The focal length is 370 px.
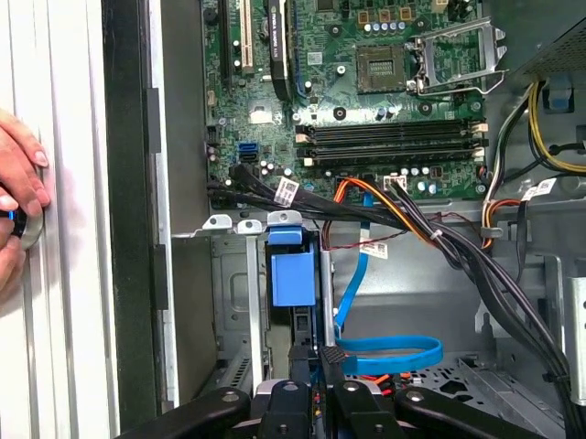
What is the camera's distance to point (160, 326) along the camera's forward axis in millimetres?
175

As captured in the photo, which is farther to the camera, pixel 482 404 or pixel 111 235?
pixel 482 404

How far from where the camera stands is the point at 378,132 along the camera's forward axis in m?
0.31

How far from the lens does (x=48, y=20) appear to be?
0.36m

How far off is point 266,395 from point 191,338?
15.9 cm

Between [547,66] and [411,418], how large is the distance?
0.29 metres

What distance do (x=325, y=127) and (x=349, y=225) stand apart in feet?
0.30

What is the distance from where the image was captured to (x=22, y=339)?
1.174 feet

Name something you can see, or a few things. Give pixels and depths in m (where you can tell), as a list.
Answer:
- blue flat cable (389, 365)
- disk (291, 274): 0.183 m

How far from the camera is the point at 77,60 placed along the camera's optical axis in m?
0.36

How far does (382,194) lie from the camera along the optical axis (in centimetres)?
27.3

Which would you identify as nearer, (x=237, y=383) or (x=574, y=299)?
(x=574, y=299)

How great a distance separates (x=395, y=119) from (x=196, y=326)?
0.24m

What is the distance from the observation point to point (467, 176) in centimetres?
31.7

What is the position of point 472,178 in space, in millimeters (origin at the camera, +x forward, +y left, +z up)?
(316, -159, 39)

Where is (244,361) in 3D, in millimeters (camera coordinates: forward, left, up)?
(321, 41, -123)

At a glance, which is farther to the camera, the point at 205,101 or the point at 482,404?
the point at 205,101

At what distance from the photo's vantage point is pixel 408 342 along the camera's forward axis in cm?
20.8
